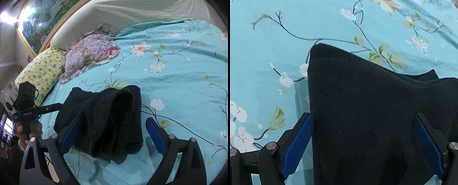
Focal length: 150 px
What is the distance between the camera and the point at (406, 32), in cm?
Answer: about 32.8 cm
Which is closer to where the photo was taken from, the bed at (243, 47) or the pants at (378, 130)?
Answer: the pants
Looking at this photo, is the point at (318, 121) farther from the camera than the point at (308, 5)? Yes or no?
Answer: no
In this picture, how far from the camera is the point at (446, 129), in cm?
Answer: about 14.8 cm
